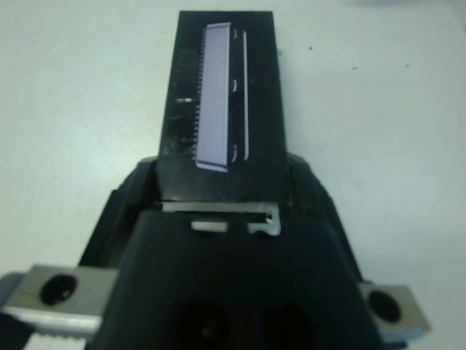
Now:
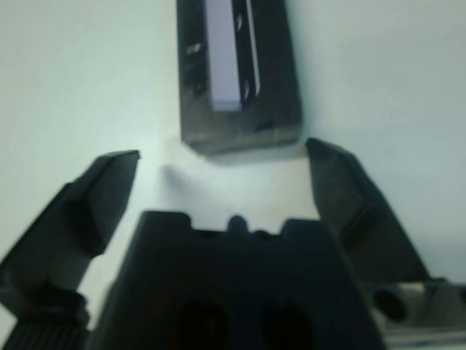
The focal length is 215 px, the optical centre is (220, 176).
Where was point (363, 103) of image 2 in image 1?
hidden
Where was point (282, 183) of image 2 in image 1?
hidden
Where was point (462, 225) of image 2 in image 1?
hidden
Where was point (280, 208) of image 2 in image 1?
hidden
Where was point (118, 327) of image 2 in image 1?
on the gripper
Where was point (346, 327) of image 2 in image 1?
on the gripper
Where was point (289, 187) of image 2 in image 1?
hidden
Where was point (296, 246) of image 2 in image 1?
on the gripper
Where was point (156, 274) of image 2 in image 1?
on the gripper
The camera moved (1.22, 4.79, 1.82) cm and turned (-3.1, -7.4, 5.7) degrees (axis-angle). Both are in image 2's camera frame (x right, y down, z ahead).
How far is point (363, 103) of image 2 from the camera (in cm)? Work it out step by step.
In image 1: hidden, so can't triangulate
Estimated depth: about 13.7 cm
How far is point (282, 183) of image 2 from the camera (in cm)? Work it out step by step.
In image 1: hidden, so can't triangulate
Estimated depth: about 14.0 cm
